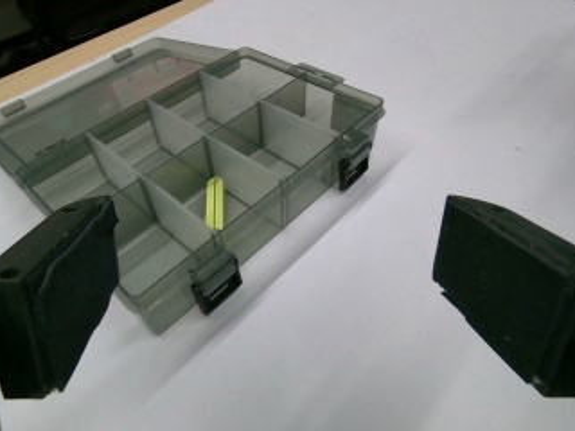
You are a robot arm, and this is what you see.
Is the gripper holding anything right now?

No, the gripper is open and isn't holding anything.

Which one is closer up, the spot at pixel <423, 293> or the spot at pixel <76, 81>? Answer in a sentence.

The spot at pixel <423, 293> is nearer.

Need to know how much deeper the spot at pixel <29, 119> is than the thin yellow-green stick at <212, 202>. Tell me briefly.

Approximately 7.1 cm.

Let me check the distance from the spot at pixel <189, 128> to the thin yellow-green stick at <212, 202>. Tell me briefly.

Close to 5.0 cm.

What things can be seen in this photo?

There is an open, see-through divided box with a small yellow-green stick in it, on a white surface, and two black gripper fingers.

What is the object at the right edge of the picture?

A black gripper finger

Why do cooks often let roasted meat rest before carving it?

Resting helps the meat keep more of its juices when it is cut.

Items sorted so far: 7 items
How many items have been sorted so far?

7 items have been sorted so far.

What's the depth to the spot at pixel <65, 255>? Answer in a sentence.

The spot at pixel <65, 255> sits about 7.0 cm away.

